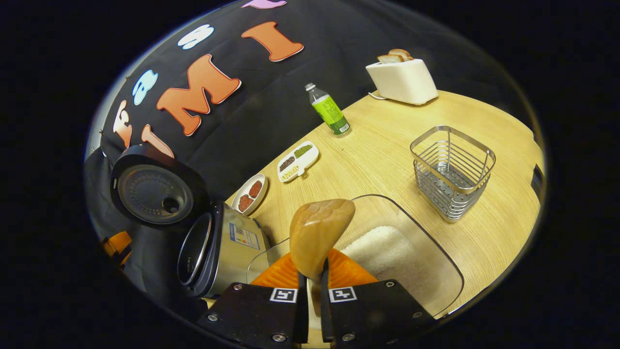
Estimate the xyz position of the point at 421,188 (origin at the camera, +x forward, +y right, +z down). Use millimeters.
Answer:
(183, 159, 18)

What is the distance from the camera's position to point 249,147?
0.650 meters

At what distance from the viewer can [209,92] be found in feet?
1.460

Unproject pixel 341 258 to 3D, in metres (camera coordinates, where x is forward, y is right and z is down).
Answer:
(0.111, 0.025, 0.076)

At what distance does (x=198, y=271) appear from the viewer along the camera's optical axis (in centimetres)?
14.5

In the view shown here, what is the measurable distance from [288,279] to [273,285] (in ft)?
0.041

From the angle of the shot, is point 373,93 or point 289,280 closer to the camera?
point 289,280

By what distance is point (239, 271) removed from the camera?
17.6cm

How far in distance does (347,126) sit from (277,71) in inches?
15.47

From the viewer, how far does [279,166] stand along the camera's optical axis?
0.581 meters

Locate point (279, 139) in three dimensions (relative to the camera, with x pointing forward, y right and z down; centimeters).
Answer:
(66.0, -13.9, -19.2)

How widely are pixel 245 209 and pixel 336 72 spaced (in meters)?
0.722

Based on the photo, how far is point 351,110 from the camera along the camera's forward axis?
56.3cm

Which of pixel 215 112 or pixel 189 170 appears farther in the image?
pixel 215 112

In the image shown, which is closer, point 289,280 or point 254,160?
point 289,280

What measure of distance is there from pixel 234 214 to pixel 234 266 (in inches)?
5.06

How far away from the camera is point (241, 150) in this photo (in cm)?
64.8

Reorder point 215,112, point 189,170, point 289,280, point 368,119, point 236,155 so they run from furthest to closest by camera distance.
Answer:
point 236,155 > point 215,112 > point 368,119 > point 189,170 > point 289,280

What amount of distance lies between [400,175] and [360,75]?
1.938ft

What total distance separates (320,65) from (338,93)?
0.550 ft

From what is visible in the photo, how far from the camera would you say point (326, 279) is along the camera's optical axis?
0.083 metres

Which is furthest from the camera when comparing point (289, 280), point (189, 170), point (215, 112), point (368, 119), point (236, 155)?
point (236, 155)

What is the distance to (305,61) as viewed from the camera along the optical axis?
0.464m
